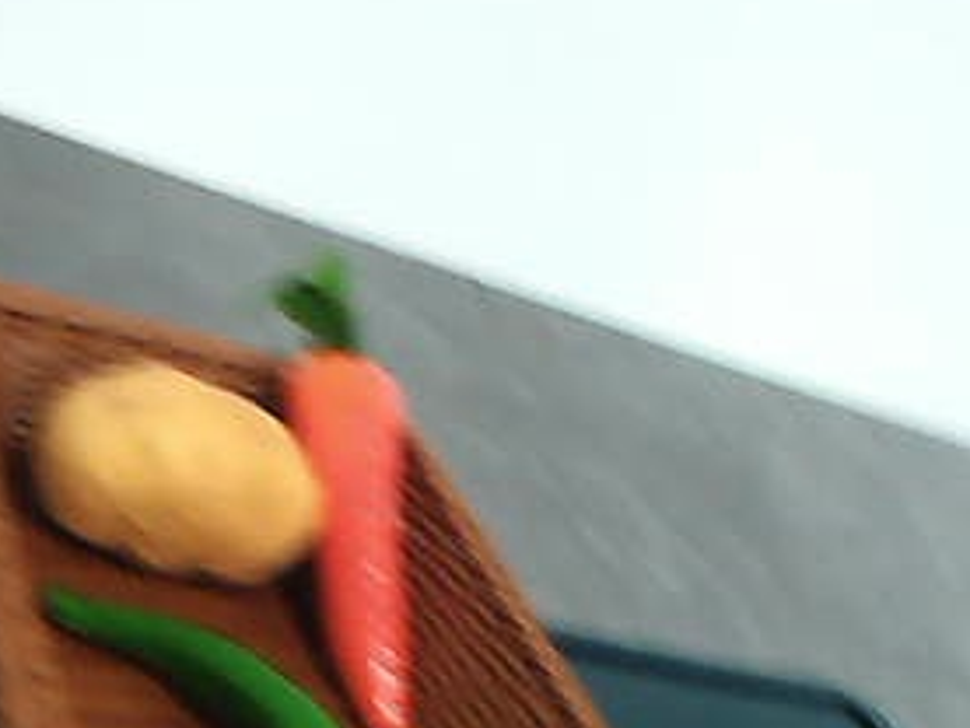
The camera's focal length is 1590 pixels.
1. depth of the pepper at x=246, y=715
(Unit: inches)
17.6 inches
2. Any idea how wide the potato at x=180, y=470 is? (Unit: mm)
61 millimeters
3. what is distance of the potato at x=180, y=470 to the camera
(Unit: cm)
47.7 centimeters
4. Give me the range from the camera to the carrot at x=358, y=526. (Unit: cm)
51.5 centimeters
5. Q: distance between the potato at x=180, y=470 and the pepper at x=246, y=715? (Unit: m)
0.080 meters
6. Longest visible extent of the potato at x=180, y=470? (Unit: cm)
9.5 centimeters
